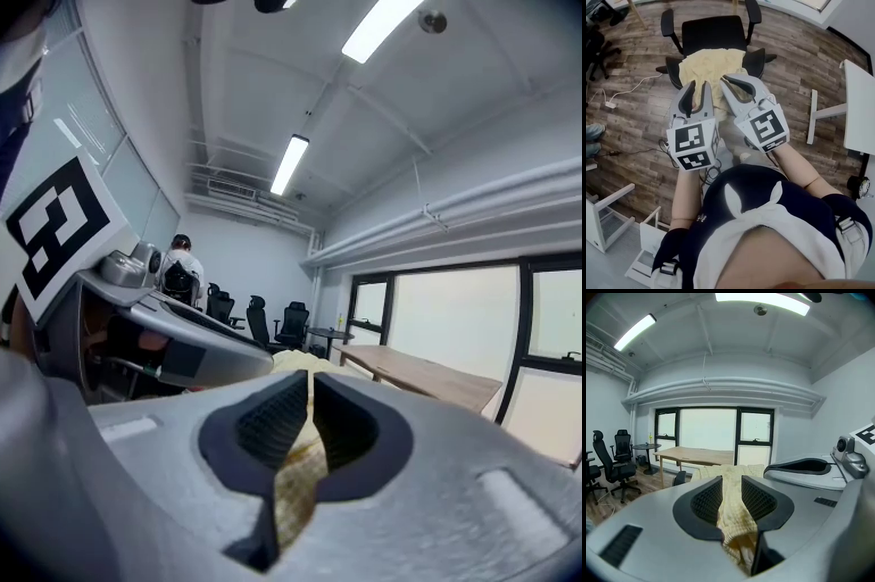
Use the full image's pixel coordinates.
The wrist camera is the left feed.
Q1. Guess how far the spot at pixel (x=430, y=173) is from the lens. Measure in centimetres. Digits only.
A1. 148

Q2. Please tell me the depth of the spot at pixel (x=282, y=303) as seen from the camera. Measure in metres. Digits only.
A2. 3.94

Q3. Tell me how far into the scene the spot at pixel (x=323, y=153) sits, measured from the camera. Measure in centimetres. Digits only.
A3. 226

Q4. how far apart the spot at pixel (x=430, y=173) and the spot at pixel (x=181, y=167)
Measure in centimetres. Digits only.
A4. 391

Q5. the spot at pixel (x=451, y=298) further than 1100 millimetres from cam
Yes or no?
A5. yes

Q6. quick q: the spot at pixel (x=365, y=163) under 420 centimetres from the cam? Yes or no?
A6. yes

